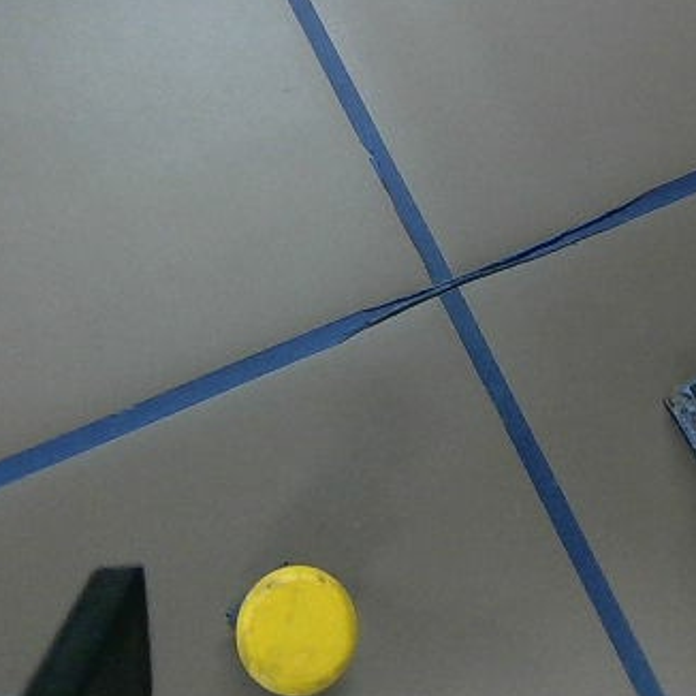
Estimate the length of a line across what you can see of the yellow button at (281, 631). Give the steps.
Real size ~ 3.8 cm
Endpoints: (235, 631), (357, 631)
Size in the image = 357 - 235 = 122 px
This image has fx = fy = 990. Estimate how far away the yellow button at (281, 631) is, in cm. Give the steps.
Distance from the camera = focal length * real size / size in the image = 990 * 3.8 / 122 = 30.8 cm
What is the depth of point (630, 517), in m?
0.414
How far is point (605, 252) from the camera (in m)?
0.454
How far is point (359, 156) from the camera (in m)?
0.453
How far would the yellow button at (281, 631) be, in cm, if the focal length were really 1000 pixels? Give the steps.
Distance from the camera = focal length * real size / size in the image = 1000 * 3.8 / 122 = 31.1 cm
